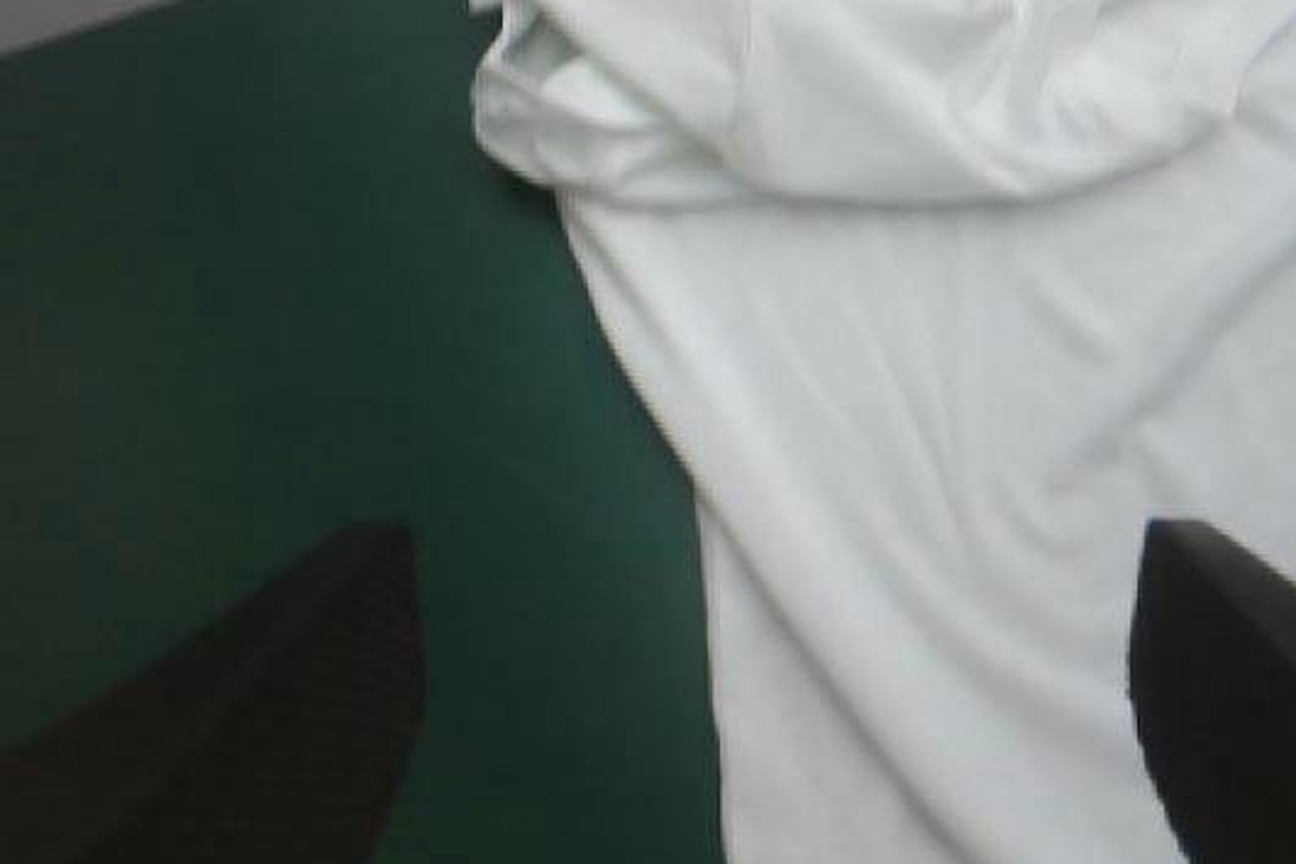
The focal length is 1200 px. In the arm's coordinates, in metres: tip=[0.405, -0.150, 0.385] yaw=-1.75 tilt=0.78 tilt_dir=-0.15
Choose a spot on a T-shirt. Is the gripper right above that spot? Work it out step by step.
T-shirt: pixel (1099, 198)
Where the gripper would land: (813, 758)
Offset right in the picture ~ 0.118 m
Offset up in the picture ~ 0.199 m
Picture right, in the arm's axes = (cos(yaw), sin(yaw)) = (cos(-1.75), sin(-1.75)) = (-0.178, -0.984)
Picture up, in the arm's axes = (-sin(yaw), cos(yaw)) = (0.984, -0.178)
Move = offset right * picture right + offset up * picture up = 0.118 * (-0.178, -0.984) + 0.199 * (0.984, -0.178) = (0.175, -0.152) m
Target = tip + move = (0.405, -0.150) + (0.175, -0.152) = (0.580, -0.302) m
Length of the move = sqrt(0.175**2 + (-0.152)**2) = 0.232 m
Lined up (within 0.02 m)? 0.232 >= 0.02, so no
